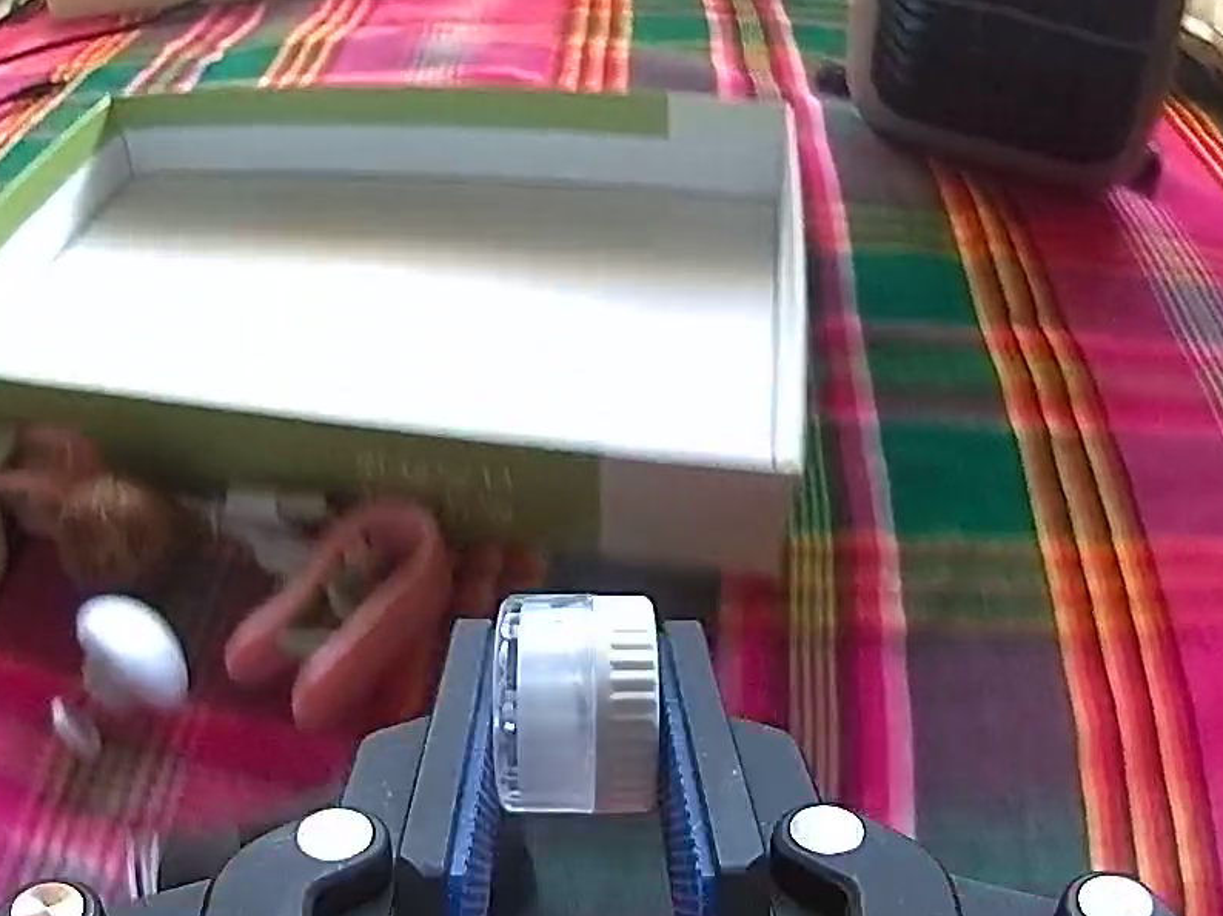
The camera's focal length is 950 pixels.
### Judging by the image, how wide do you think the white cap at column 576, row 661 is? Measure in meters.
0.02 m.

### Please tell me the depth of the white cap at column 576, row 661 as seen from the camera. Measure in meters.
0.10 m.

